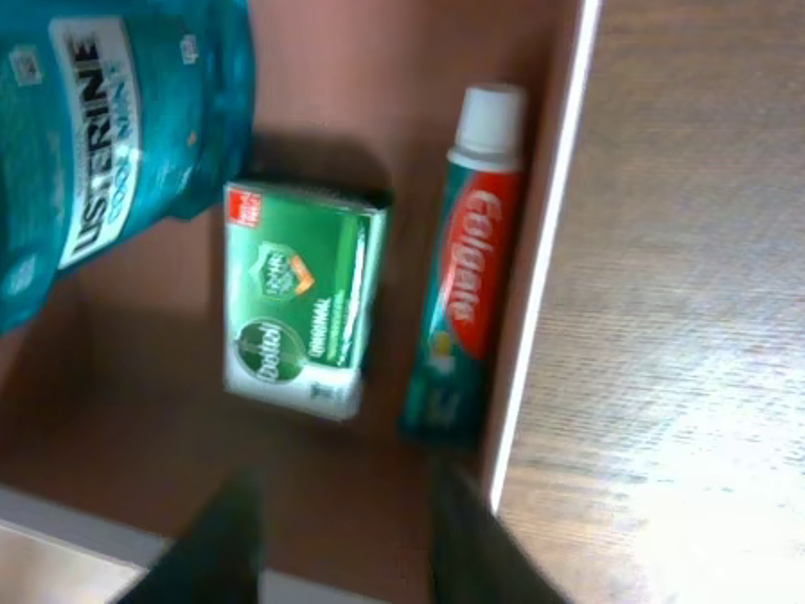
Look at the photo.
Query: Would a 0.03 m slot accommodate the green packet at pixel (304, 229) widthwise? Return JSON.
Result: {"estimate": false}
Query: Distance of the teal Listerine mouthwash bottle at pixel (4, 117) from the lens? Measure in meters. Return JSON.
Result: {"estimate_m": 0.105}
